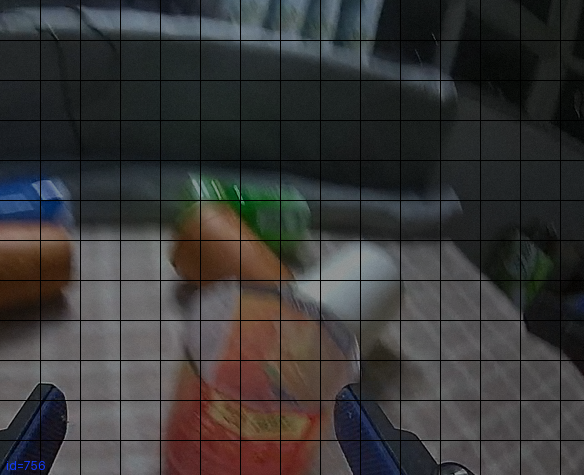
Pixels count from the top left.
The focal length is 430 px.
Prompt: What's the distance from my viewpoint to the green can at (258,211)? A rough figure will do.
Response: 39 cm

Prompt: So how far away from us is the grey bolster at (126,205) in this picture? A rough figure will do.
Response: 39 cm

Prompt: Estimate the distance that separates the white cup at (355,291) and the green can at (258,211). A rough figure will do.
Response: 14 cm

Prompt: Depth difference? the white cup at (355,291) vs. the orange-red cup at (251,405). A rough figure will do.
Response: 14 cm

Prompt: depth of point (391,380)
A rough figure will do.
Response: 32 cm

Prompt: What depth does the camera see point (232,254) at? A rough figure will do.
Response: 31 cm

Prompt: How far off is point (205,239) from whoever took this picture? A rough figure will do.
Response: 32 cm

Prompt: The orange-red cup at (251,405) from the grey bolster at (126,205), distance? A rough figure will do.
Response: 30 cm

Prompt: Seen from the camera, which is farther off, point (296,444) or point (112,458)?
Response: point (112,458)

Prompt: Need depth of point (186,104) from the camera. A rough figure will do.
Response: 42 cm

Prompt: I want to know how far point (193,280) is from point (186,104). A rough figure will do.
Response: 20 cm

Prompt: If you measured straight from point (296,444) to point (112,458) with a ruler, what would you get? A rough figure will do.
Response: 11 cm

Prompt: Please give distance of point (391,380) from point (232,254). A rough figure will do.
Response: 16 cm

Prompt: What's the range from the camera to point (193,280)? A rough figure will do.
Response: 33 cm

